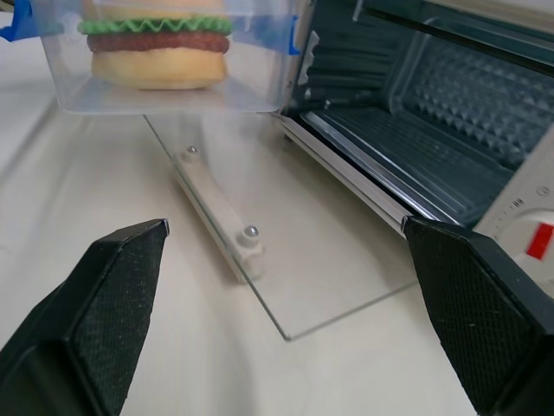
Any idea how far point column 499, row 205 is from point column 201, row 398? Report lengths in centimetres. 21.6 cm
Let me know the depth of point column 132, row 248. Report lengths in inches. 3.0 in
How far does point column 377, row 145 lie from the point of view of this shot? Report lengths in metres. 0.376 m
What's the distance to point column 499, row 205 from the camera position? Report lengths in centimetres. 22.5 cm
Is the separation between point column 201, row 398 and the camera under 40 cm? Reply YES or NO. YES
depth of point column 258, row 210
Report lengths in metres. 0.286 m
